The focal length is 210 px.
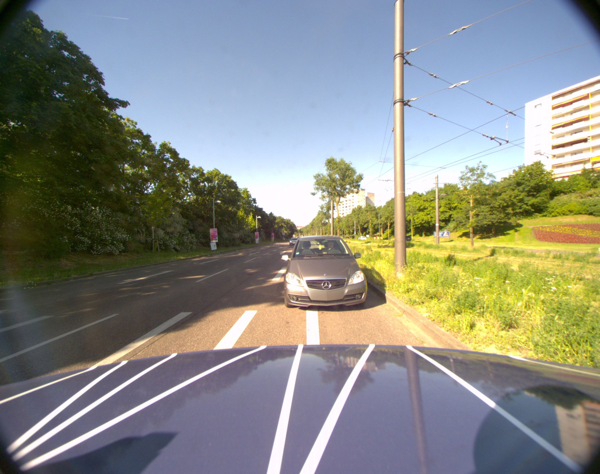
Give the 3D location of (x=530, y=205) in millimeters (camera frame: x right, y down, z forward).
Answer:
(38223, -5565, 35147)

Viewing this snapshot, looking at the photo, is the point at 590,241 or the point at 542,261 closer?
the point at 542,261

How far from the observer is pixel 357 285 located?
438 centimetres

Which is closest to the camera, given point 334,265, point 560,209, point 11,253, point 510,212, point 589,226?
point 334,265

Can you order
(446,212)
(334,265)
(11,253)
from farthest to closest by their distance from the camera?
1. (446,212)
2. (11,253)
3. (334,265)

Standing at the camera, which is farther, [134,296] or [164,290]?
[164,290]

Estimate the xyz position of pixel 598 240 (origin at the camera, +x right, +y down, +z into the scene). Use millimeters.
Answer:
(35078, 171, 24853)

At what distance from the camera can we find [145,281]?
358 inches

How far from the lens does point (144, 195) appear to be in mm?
20133

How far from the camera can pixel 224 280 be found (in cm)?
863

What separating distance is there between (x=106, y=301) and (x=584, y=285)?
13.6 meters

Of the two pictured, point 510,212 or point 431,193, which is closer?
point 510,212

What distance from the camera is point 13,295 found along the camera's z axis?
24.3 feet

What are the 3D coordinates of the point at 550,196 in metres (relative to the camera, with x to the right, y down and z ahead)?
(43.61, -7.52, 36.84)

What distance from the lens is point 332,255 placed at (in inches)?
237

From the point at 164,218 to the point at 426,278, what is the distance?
2474 centimetres

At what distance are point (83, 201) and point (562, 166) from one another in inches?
3957

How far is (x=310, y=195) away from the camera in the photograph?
20790mm

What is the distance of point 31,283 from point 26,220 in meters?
6.40

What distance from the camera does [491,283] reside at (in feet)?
16.5

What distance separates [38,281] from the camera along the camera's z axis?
875cm

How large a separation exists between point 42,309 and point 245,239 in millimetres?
39571

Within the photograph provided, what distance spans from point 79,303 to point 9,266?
832 centimetres
